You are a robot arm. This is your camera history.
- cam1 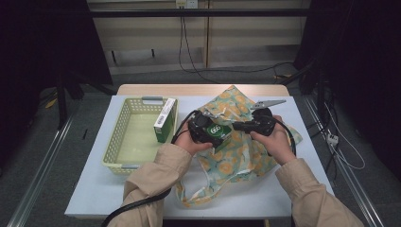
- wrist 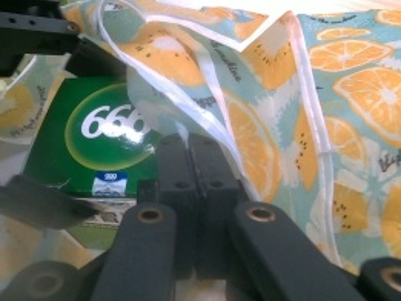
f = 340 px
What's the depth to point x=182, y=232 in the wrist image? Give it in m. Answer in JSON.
{"estimate_m": 0.079}
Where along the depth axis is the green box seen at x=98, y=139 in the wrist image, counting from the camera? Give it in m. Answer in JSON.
{"estimate_m": 0.153}
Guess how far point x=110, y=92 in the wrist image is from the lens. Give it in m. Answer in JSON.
{"estimate_m": 0.169}
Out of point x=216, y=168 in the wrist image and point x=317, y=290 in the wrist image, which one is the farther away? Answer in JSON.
{"estimate": "point x=216, y=168 in the wrist image"}
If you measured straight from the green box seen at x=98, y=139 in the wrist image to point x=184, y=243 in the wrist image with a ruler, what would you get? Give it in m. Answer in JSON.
{"estimate_m": 0.091}
